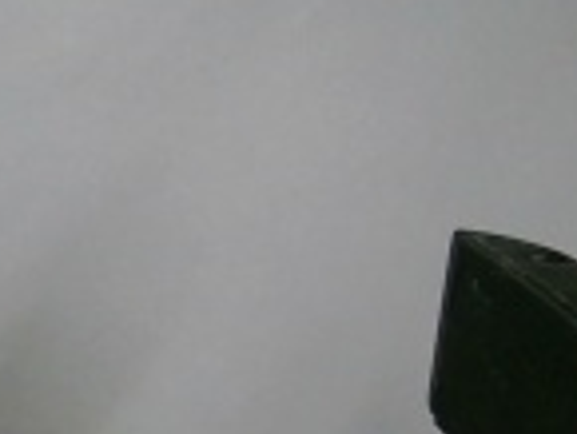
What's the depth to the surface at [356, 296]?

175 millimeters

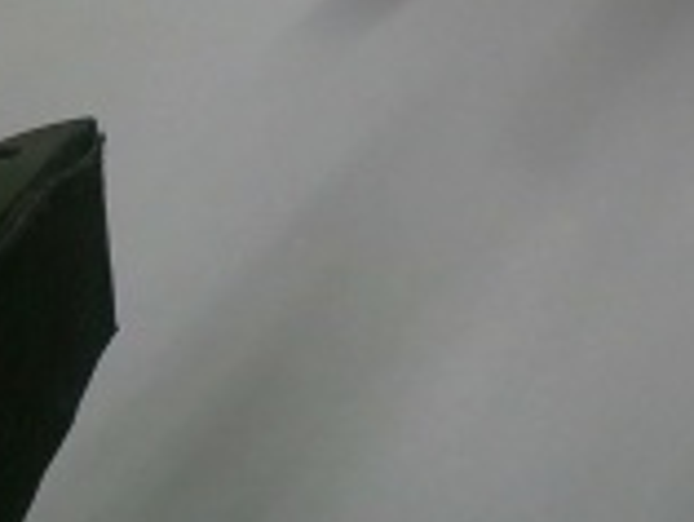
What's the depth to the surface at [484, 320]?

172 millimeters

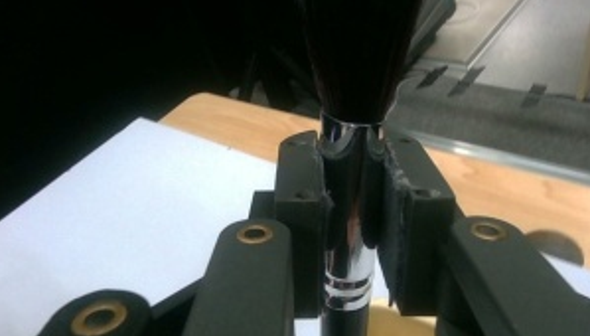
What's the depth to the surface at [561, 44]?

1639 millimeters

